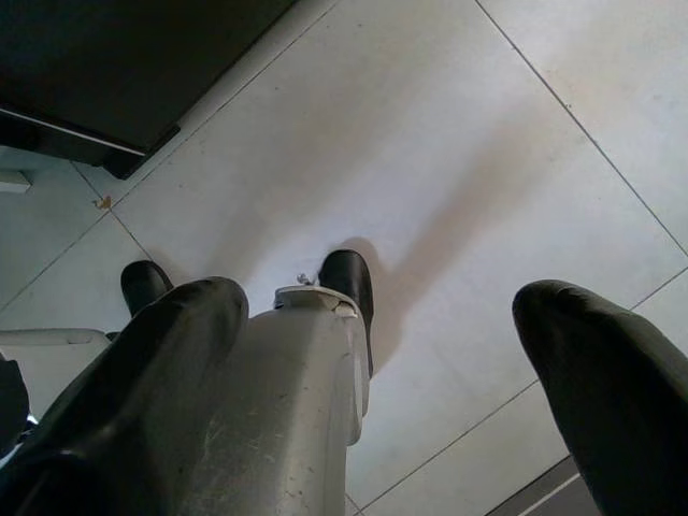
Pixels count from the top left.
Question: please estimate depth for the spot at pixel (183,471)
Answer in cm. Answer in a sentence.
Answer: The range from the camera to the spot at pixel (183,471) is 7 cm.

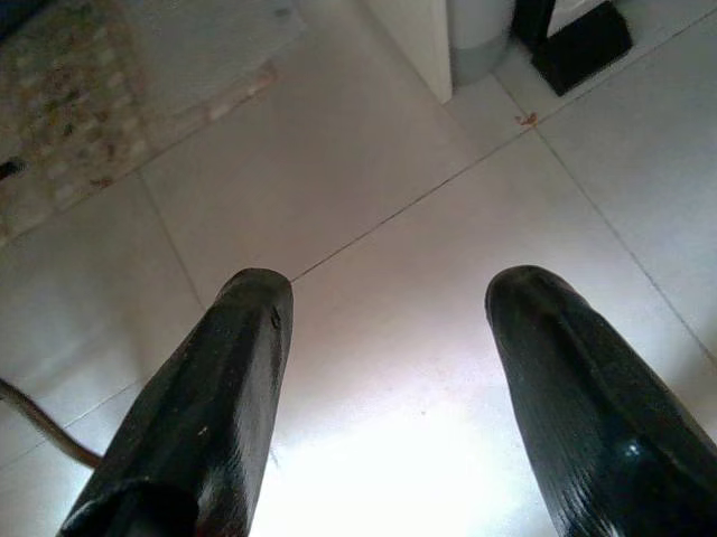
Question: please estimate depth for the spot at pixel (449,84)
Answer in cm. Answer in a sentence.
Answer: The range from the camera to the spot at pixel (449,84) is 64 cm.

